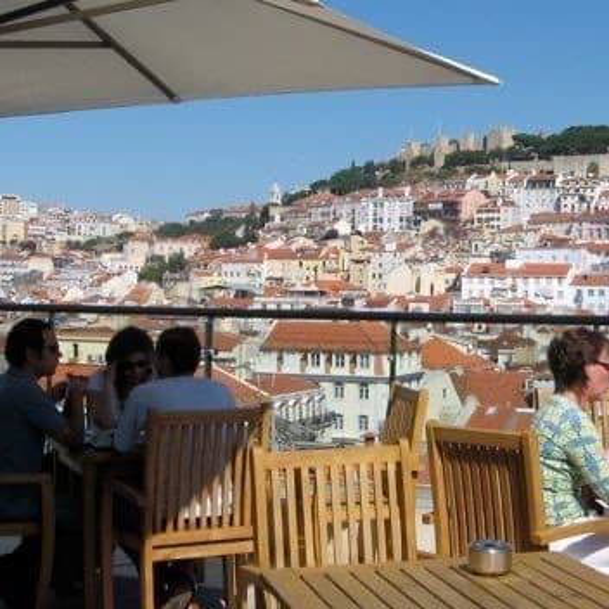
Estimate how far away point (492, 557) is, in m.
2.162
